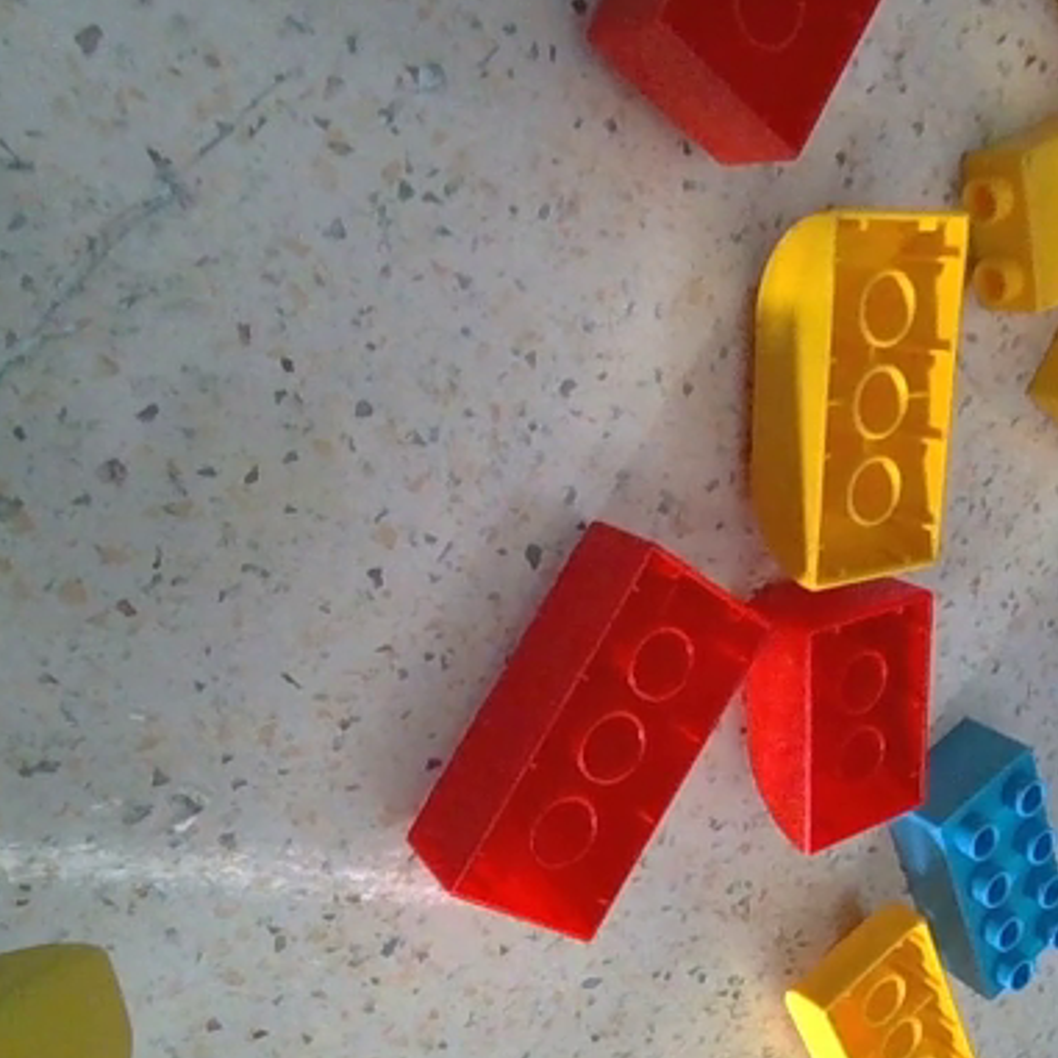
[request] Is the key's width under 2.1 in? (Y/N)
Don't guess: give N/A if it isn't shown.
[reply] N/A
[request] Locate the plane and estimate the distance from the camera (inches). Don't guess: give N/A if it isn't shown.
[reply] N/A
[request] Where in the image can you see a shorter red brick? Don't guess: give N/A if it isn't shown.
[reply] (842, 709)
